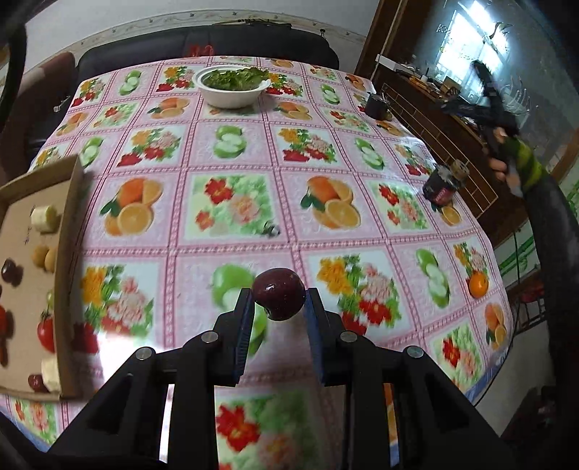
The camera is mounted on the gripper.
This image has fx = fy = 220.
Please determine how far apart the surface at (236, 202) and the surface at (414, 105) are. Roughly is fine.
Just about 1145 mm.
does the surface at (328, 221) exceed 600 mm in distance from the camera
no
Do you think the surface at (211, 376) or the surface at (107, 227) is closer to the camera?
The surface at (211, 376) is nearer.
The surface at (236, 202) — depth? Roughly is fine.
248 mm.
